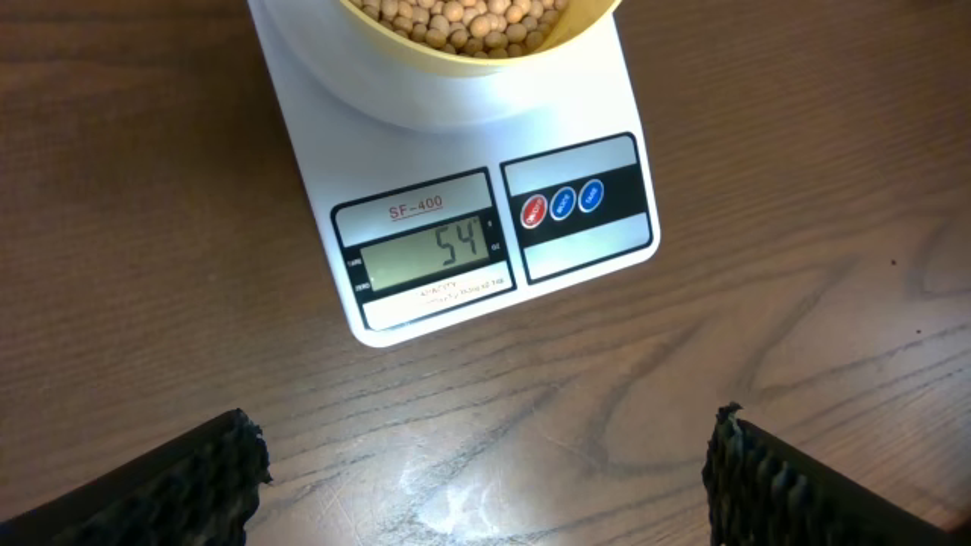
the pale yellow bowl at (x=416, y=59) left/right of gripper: left
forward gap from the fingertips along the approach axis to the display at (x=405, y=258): 12 centimeters
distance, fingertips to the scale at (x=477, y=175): 14 centimeters
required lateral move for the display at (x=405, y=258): left
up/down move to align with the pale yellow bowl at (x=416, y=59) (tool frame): up: 6 centimeters
